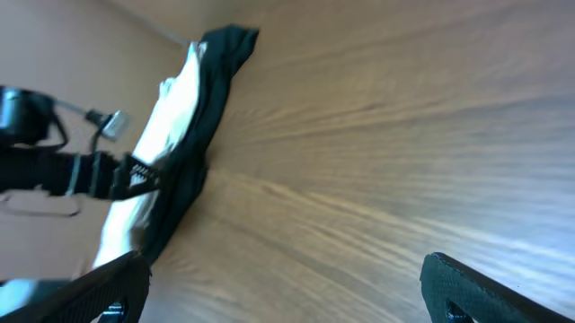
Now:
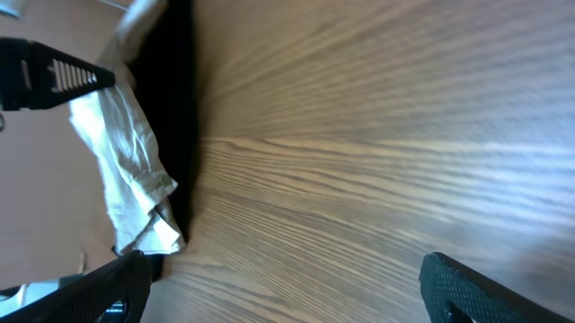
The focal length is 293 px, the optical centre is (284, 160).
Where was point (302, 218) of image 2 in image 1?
[328, 272]
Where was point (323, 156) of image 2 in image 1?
[358, 219]
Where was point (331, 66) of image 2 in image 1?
[377, 141]
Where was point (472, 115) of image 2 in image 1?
[503, 213]
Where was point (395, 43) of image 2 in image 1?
[439, 135]
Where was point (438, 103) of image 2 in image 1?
[473, 196]
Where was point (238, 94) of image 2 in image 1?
[281, 144]
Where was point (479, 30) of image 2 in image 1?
[515, 142]
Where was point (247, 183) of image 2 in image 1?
[277, 227]
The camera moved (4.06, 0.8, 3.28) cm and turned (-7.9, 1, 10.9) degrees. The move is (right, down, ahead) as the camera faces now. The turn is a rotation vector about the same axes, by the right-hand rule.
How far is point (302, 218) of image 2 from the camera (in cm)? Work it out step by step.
In image 1: (328, 272)
Lens distortion: small
Corrected for the turn = (328, 272) rotated by (7.9, -1, -10.9) degrees = (337, 218)
Shift in x = 337 - 302 = 35 px
Pixels from centre = 337 - 284 = 53 px
Depth = (focal length * move right - pixels from centre * move ahead) / shift = (293 * 4.06 - 53 * 3.28) / 35 = (1189.58 - 173.84) / 35 = 1015.74 / 35 = 29.0 cm
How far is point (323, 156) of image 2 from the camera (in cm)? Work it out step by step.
In image 1: (358, 219)
Lens distortion: small
Corrected for the turn = (358, 219) rotated by (7.9, -1, -10.9) degrees = (357, 164)
Shift in x = 357 - 323 = 34 px
Pixels from centre = 357 - 284 = 73 px
Depth = (focal length * move right - pixels from centre * move ahead) / shift = (293 * 4.06 - 73 * 3.28) / 34 = (1189.58 - 239.44) / 34 = 950.14 / 34 = 27.9 cm
